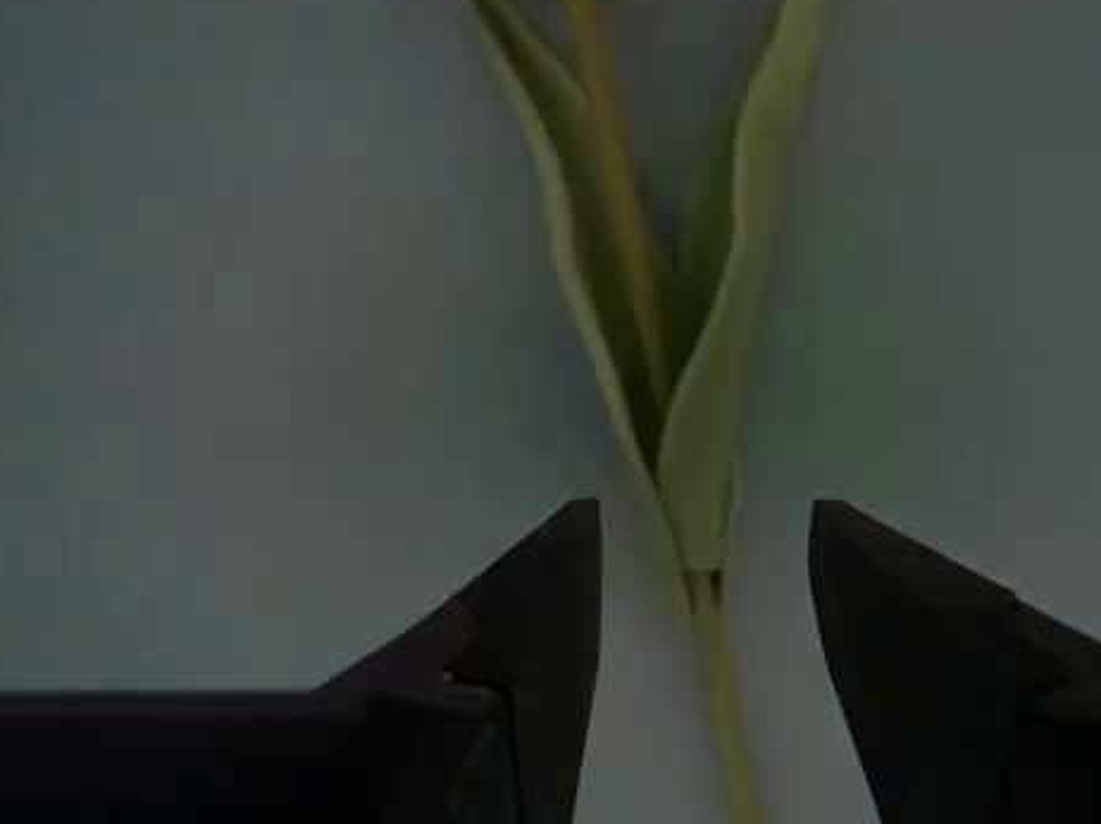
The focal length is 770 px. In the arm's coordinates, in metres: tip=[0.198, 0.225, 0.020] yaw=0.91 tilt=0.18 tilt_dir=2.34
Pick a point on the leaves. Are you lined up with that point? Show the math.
Leaves: pixel (682, 325)
Where the gripper would land: (696, 495)
Gap right in the picture ≈ -0.003 m
Gap up in the picture ≈ 0.028 m
Picture right, in the arm's axes = (cos(yaw), sin(yaw)) = (cos(0.91), sin(0.91)) = (0.614, 0.790)
Picture up, in the arm's axes = (-sin(yaw), cos(yaw)) = (-0.790, 0.614)
Move = gap right × picture right + gap up × picture up = -0.003 × (0.614, 0.790) + 0.028 × (-0.790, 0.614) = (-0.024, 0.015) m
New position = tip + move = (0.198, 0.225) + (-0.024, 0.015) = (0.174, 0.240) m
Distance to move = √((-0.024)² + 0.015²) = 0.028 m
Lined up (within 0.02 m)? 0.028 ≥ 0.02, so no
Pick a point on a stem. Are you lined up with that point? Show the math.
Stem: pixel (713, 675)
Where the gripper would land: (696, 495)
Gap right in the picture ≈ 0.004 m
Gap up in the picture ≈ -0.036 m
Picture right, in the arm's axes = (cos(yaw), sin(yaw)) = (cos(0.91), sin(0.91)) = (0.614, 0.790)
Picture up, in the arm's axes = (-sin(yaw), cos(yaw)) = (-0.790, 0.614)
Move = gap right × picture right + gap up × picture up = 0.004 × (0.614, 0.790) + (-0.036) × (-0.790, 0.614) = (0.031, -0.019) m
New position = tip + move = (0.198, 0.225) + (0.031, -0.019) = (0.229, 0.206) m
Distance to move = √(0.031² + (-0.019)²) = 0.036 m
Lined up (within 0.02 m)? 0.036 ≥ 0.02, so no
